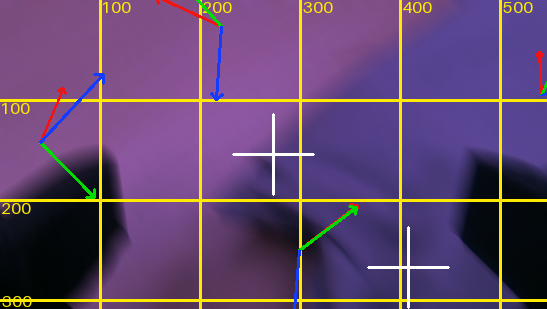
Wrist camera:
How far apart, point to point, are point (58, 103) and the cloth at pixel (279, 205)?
10.9 cm
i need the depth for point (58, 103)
14.3 cm
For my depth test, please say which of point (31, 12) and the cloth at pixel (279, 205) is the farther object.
Point (31, 12)
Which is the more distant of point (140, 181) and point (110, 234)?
Point (140, 181)
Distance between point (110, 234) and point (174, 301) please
4.4 cm
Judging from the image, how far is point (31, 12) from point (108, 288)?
14.4 cm
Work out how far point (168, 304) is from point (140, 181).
4.6 cm
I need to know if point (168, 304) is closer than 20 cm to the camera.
Yes
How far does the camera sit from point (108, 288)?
11.3 cm
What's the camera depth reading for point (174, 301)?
11.3 cm
